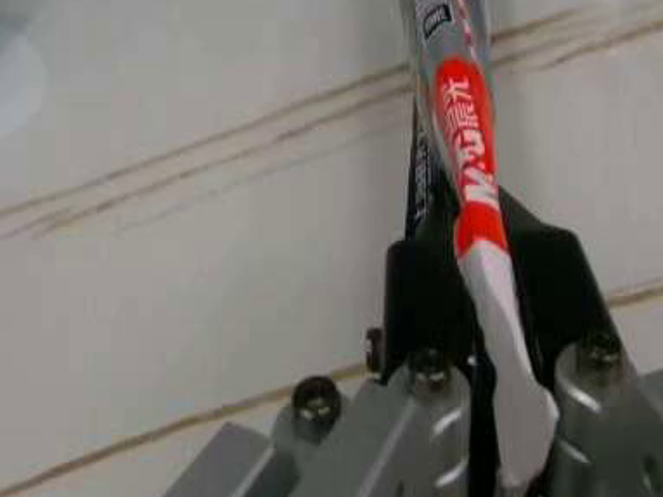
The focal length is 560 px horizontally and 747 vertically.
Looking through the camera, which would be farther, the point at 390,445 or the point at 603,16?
the point at 603,16

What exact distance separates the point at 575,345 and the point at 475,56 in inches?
2.51

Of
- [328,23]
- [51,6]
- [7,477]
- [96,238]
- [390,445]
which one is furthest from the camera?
[51,6]

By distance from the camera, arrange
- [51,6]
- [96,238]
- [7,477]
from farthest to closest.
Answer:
[51,6] → [96,238] → [7,477]

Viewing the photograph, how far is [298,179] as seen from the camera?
174 millimetres

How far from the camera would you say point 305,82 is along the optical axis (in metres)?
0.201

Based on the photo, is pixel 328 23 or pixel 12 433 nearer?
pixel 12 433

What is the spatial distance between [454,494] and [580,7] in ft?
0.522

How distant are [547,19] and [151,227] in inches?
5.73

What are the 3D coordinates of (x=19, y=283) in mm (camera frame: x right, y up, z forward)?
(-89, -7, 175)

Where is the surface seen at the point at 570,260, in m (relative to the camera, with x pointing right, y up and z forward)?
(0.046, -0.002, 0.103)

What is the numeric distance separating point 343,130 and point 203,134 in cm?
5.0

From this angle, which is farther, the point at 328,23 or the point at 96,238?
the point at 328,23

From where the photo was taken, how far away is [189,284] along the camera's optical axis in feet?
0.524

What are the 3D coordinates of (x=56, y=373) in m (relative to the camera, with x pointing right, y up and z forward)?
(-0.069, -0.023, 0.153)

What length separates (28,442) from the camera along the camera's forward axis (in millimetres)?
144

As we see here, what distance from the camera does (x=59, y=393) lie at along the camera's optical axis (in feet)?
0.489

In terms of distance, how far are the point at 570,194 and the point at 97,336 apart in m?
0.130

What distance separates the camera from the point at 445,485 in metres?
0.087

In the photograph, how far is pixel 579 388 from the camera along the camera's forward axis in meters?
0.084

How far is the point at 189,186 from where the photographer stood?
0.600 ft

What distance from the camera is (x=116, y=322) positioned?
15.8 cm
